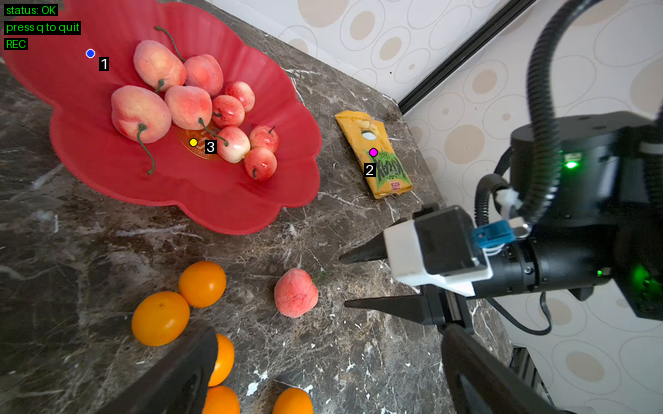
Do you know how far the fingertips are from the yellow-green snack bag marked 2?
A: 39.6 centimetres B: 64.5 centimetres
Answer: A
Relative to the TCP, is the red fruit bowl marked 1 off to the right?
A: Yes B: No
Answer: B
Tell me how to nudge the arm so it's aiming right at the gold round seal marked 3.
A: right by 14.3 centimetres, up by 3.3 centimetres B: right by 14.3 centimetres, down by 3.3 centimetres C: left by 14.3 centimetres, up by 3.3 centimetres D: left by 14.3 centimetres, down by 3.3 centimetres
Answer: C
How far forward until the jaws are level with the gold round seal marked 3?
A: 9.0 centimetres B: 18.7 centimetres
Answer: B
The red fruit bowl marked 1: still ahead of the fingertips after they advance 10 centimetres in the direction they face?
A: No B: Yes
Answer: B
